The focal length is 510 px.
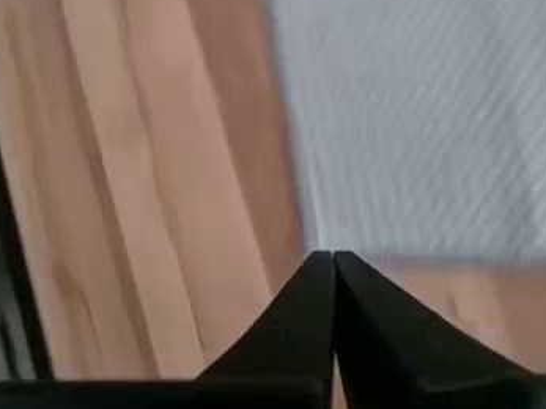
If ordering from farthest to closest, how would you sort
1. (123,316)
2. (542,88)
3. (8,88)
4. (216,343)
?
(8,88) > (123,316) > (216,343) > (542,88)

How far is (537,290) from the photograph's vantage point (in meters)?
0.189

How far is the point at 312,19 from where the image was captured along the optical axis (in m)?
0.226

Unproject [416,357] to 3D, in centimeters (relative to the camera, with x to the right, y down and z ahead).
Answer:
(1.8, 1.9, 6.3)

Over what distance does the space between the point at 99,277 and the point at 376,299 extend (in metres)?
0.261

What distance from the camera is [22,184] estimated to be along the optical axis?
0.343 meters

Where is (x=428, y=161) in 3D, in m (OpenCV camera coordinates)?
(0.063, -0.018, 0.205)

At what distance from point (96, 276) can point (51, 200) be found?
6.0 centimetres

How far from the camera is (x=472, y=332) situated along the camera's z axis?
20.2cm

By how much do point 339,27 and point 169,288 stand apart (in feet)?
0.534

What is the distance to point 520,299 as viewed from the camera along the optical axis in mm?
192

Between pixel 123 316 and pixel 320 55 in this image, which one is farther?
pixel 123 316

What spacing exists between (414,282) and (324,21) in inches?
4.71

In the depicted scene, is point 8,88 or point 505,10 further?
point 8,88

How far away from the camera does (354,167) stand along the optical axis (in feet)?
0.728

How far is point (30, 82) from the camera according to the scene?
33.2cm

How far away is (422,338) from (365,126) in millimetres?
160

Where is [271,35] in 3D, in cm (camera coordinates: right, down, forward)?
(-0.1, -8.0, 23.8)

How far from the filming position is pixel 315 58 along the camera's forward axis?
8.96 inches

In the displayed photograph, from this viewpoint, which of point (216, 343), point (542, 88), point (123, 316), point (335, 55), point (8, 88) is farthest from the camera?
point (8, 88)

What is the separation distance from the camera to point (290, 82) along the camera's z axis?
235 millimetres

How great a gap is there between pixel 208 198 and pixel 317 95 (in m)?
0.079
